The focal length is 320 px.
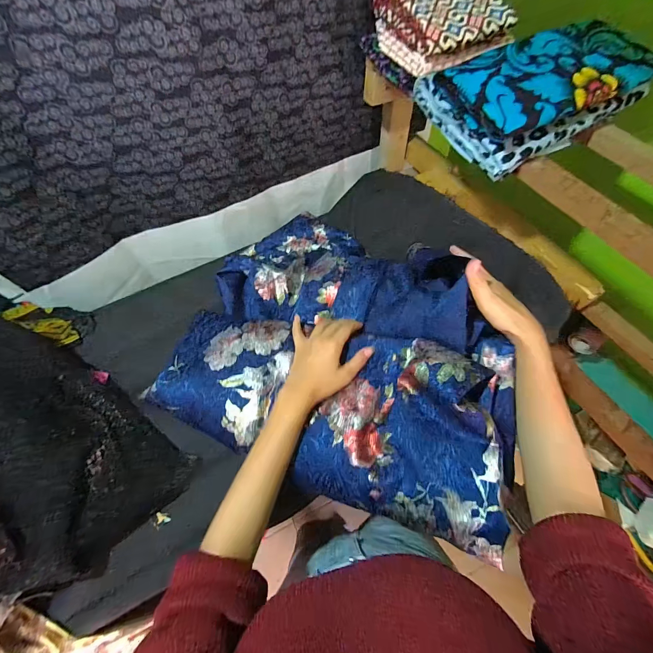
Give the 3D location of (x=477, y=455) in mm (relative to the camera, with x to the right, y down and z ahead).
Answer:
(167, 142, 357)

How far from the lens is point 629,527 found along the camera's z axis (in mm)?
587

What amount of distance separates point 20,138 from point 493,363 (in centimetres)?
78.7

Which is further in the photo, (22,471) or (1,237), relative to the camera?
(1,237)

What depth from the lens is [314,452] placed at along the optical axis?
0.410 meters

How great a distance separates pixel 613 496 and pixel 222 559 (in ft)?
2.404

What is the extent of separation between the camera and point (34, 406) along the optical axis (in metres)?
0.427

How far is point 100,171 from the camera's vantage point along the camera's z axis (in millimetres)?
612

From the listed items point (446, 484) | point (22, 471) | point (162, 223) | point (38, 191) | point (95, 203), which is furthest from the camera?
point (162, 223)

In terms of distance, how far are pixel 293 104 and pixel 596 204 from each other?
0.589 meters

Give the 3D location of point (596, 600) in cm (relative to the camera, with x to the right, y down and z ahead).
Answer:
(21.4, 21.7, 25.6)

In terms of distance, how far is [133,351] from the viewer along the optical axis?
579 mm

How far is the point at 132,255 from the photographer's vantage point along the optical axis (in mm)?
785

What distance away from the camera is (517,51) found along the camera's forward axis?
0.443 metres

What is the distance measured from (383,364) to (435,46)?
46.7 centimetres

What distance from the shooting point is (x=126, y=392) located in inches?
21.24

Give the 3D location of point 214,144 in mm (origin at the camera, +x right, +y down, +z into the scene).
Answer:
(-229, -371, 659)

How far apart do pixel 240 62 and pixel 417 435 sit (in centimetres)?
68.4

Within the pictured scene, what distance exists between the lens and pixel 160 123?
591 millimetres

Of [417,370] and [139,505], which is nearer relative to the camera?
[417,370]

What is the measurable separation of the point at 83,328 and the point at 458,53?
30.23 inches

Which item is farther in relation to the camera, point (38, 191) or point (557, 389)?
point (38, 191)

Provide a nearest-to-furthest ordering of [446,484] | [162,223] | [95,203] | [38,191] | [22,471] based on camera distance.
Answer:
1. [446,484]
2. [22,471]
3. [38,191]
4. [95,203]
5. [162,223]
